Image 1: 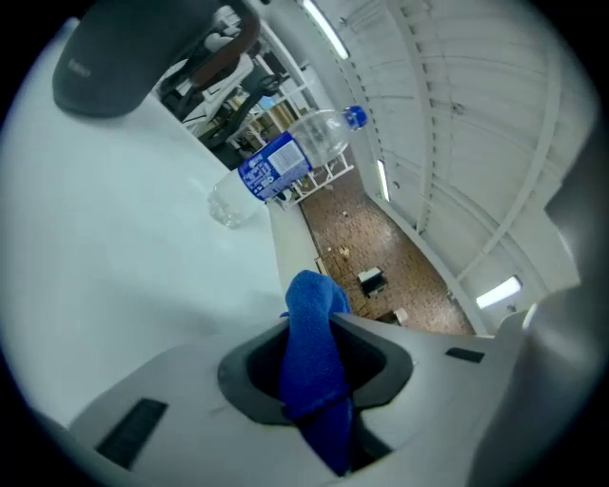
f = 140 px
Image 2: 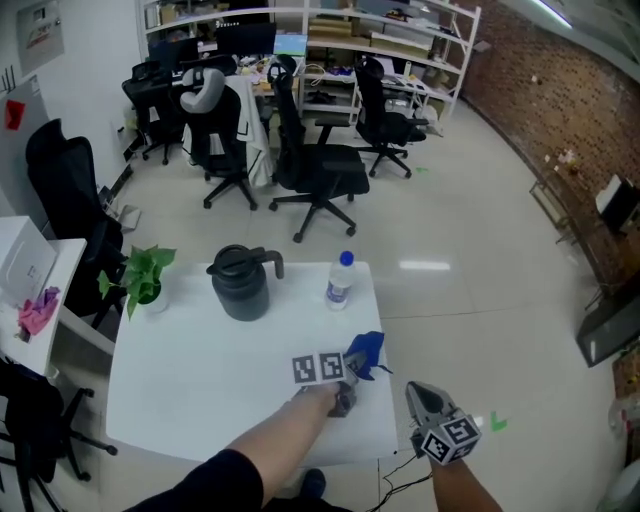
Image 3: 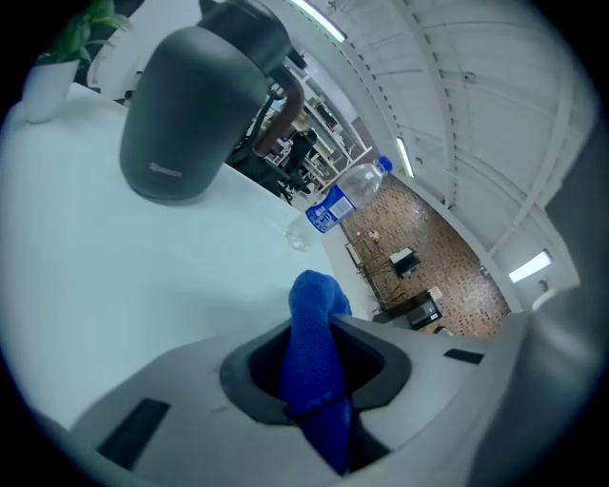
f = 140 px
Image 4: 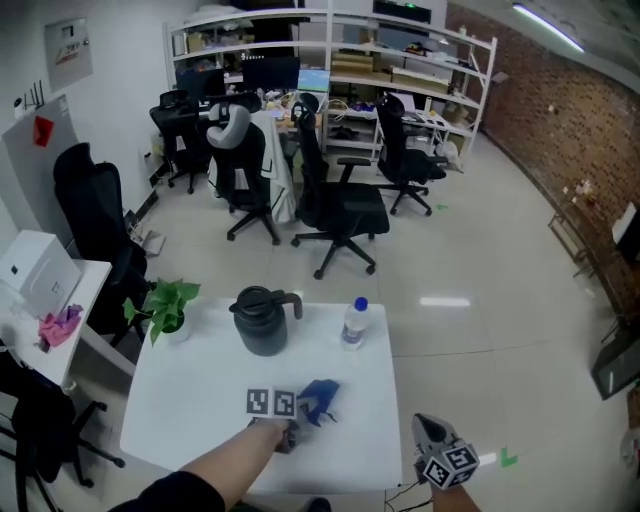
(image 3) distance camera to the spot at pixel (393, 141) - 306 cm.
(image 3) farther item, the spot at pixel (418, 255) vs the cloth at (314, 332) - The spot at pixel (418, 255).
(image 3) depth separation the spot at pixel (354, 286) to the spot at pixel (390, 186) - 127 cm.
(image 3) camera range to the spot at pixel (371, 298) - 297 cm.
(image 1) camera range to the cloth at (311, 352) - 7 cm.
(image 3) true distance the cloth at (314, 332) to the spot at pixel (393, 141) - 469 cm.
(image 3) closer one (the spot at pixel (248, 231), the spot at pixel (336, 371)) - The spot at pixel (336, 371).
